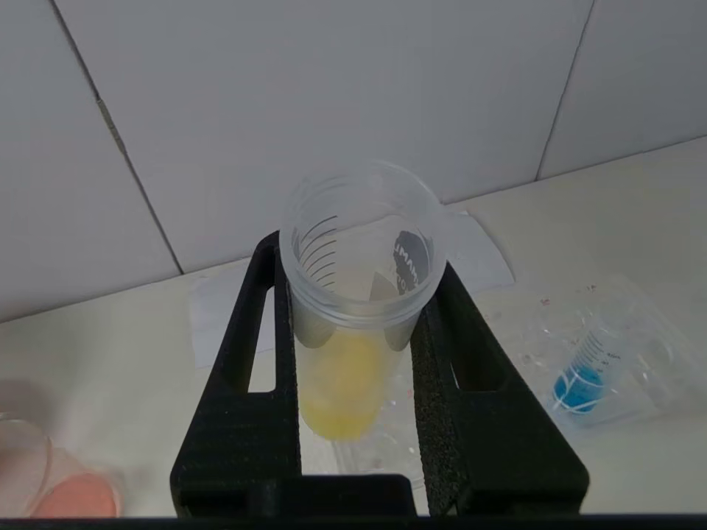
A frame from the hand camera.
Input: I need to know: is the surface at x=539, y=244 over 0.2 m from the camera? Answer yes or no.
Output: Yes.
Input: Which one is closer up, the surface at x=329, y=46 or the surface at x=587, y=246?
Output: The surface at x=329, y=46.
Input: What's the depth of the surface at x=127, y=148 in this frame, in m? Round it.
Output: ~0.36 m.
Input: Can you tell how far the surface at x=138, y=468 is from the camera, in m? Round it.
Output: ~0.35 m.
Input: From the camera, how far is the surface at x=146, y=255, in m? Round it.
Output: ~0.44 m.
